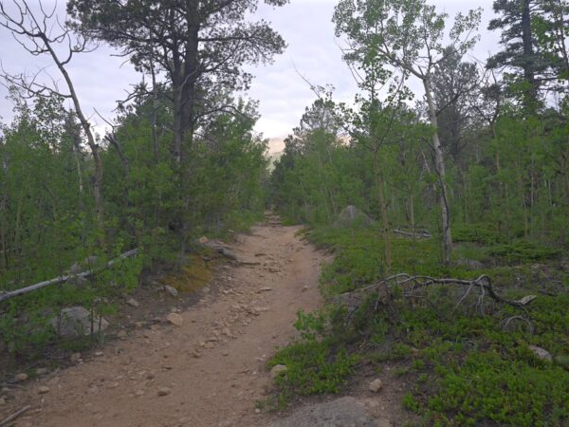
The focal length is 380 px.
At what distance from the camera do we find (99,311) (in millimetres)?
6330

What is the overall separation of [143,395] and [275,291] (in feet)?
17.2

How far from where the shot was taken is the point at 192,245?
34.9 feet

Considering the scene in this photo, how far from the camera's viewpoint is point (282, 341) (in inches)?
264

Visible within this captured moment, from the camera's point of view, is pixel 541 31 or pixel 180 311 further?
pixel 180 311

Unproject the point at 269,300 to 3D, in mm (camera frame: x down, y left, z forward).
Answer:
(2165, 362, 9411)

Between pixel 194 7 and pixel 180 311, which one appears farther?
pixel 194 7

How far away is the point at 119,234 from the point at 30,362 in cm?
383

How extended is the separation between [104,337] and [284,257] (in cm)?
874

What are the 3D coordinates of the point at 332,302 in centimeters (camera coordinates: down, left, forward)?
(186, -101, 789)

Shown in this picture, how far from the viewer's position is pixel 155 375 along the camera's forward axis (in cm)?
578

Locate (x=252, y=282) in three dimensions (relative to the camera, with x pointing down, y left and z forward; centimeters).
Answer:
(201, 92, 1101)

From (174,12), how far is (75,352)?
31.6ft

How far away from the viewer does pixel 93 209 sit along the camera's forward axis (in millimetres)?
10329

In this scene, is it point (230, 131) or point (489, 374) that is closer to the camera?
point (489, 374)

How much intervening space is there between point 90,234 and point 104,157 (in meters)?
8.66

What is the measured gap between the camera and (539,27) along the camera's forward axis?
6.09 metres

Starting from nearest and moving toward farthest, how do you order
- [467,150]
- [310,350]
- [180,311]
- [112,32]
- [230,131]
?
[310,350] < [180,311] < [112,32] < [230,131] < [467,150]

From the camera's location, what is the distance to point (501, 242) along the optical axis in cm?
1164

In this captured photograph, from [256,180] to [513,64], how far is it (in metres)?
14.3

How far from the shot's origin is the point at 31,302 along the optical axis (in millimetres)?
7142

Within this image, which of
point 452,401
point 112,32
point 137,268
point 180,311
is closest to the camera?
point 452,401

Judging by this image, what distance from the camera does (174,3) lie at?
1101 centimetres
